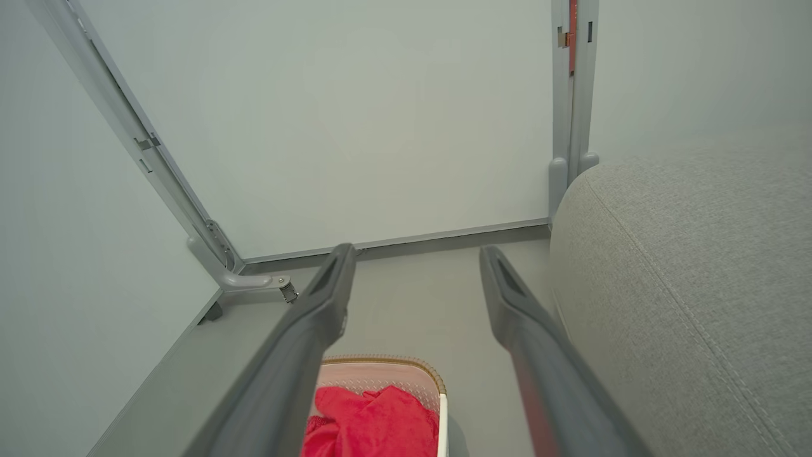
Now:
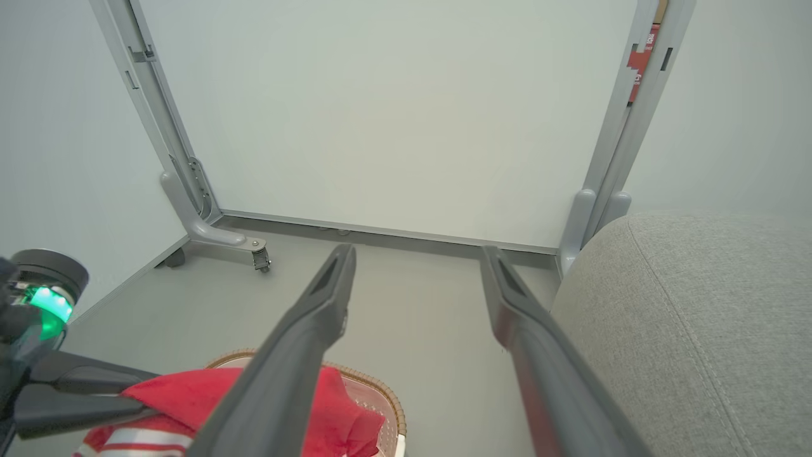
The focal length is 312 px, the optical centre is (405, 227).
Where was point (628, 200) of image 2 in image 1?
[596, 159]
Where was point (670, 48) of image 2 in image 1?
[590, 22]
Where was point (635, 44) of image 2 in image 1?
[560, 27]
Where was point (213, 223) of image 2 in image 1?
[240, 272]
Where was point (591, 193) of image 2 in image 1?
[562, 160]
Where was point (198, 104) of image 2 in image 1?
[204, 172]
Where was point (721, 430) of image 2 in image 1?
[669, 307]
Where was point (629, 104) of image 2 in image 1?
[571, 74]
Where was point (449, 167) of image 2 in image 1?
[433, 170]
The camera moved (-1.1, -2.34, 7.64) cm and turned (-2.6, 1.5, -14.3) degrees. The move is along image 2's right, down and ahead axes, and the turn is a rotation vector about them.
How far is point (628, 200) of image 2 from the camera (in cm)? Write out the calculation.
Same point in image 1: (596, 159)
Lens distortion: small
With the camera's turn undone = (596, 159) rotated by (2.6, -1.5, 14.3) degrees = (599, 193)
Disparity in x = 599 - 628 = -29 px
Pixels from centre = 599 - 405 = 194 px
Depth = (focal length × move right - pixels from centre × move ahead) / disparity = (312 × (-1.1) - 194 × 7.64) / (-29) = (-343.2 - 1482.16) / (-29) = -1825.36 / (-29) = 62.9 cm
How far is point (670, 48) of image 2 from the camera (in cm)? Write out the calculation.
Same point in image 1: (590, 22)
Lens distortion: too large to triangulate
Depth by eye ≈ 48.3 cm
